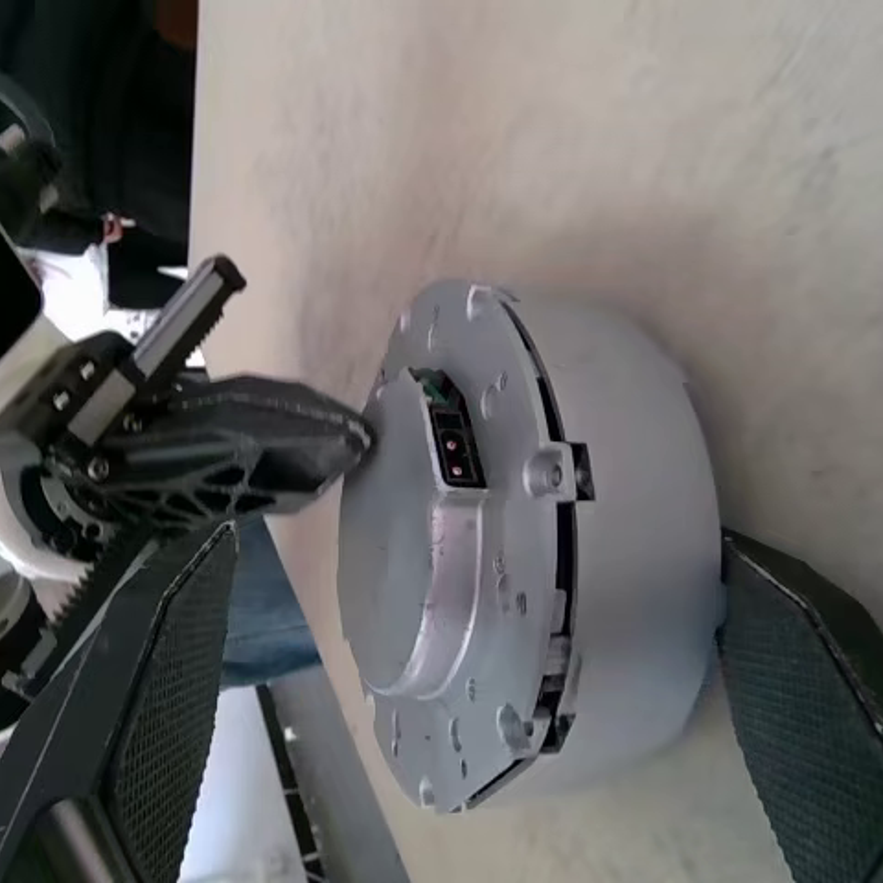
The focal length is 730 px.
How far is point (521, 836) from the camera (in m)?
0.151
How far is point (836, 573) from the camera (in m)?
0.095
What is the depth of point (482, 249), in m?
0.175
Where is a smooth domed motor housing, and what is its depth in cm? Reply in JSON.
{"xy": [637, 536], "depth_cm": 8.8}
